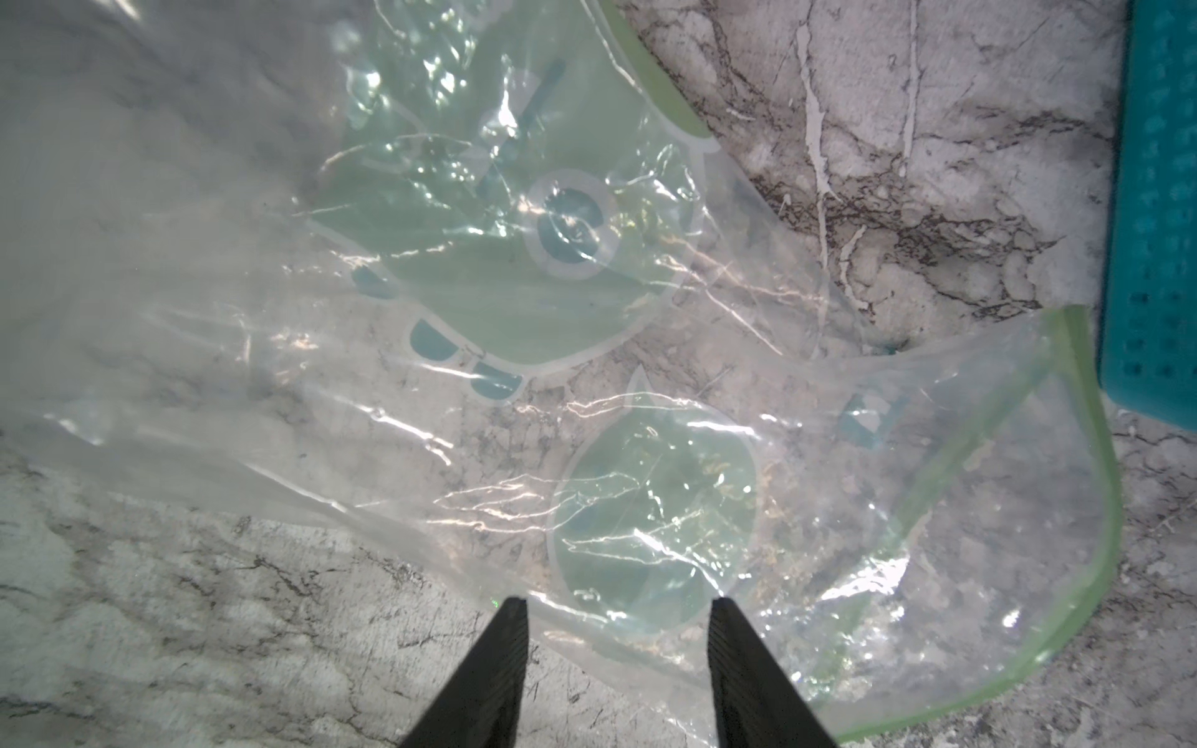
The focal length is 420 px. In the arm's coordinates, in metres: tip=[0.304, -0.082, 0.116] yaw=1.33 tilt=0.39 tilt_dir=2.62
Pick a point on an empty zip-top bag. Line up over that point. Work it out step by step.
Empty zip-top bag: pixel (519, 291)
Going straight down, the gripper lands at: (585, 471)
Error right in the picture ≈ -0.029 m
Error up in the picture ≈ 0.078 m
Picture right, in the arm's axes = (cos(yaw), sin(yaw)) = (cos(1.33), sin(1.33)) = (0.238, 0.971)
Picture up, in the arm's axes = (-sin(yaw), cos(yaw)) = (-0.971, 0.238)
Move = error right * picture right + error up * picture up = -0.029 * (0.238, 0.971) + 0.078 * (-0.971, 0.238) = (-0.083, -0.010) m
Goal = tip + move = (0.304, -0.082) + (-0.083, -0.010) = (0.221, -0.092) m
Length of the move = sqrt((-0.083)^2 + (-0.010)^2) = 0.084 m
Lined up to begin with (within 0.02 m)? 0.084 >= 0.02, so no
